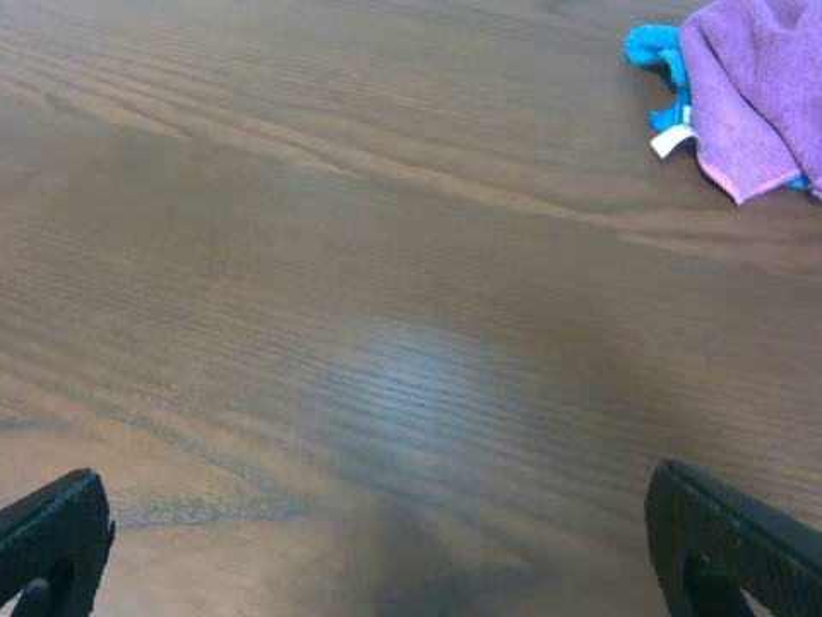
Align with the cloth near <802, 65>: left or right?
Right.

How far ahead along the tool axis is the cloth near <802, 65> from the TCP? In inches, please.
11 inches.

